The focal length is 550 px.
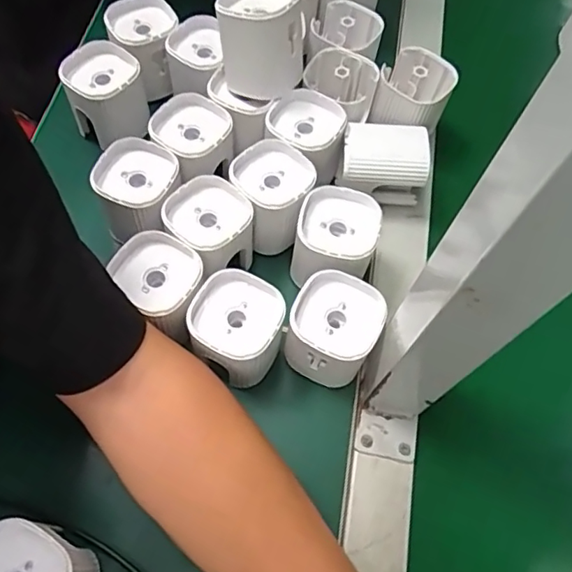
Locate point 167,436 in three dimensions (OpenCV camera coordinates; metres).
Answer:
(-0.065, 0.083, 0.305)

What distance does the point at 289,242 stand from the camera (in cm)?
41.9

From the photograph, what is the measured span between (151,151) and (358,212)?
0.154 meters

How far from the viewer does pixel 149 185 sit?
1.268 ft

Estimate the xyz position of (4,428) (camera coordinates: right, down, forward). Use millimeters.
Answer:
(-170, 86, 330)

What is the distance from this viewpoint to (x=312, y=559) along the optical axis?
294 millimetres

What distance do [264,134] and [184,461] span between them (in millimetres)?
235

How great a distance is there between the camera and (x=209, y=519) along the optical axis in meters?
0.304

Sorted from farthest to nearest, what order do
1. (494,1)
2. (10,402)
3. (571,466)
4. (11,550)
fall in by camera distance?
(494,1) → (571,466) → (10,402) → (11,550)

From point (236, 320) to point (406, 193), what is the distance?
0.612 feet

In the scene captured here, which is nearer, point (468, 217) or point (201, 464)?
point (201, 464)

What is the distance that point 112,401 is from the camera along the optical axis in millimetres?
302

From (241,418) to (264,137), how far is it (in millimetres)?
204

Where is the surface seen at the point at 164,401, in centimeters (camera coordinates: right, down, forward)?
(-6.7, 6.4, 30.4)

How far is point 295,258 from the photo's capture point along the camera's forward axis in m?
0.417

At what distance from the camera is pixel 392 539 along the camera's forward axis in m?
0.349

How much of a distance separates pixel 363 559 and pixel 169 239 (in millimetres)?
233

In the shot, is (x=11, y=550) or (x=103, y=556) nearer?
(x=11, y=550)

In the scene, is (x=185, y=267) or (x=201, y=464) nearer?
(x=201, y=464)

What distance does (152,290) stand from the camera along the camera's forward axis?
0.348 m

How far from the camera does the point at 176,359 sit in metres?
0.319

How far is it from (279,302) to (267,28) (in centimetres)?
18.6

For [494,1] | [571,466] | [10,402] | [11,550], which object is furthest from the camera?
[494,1]
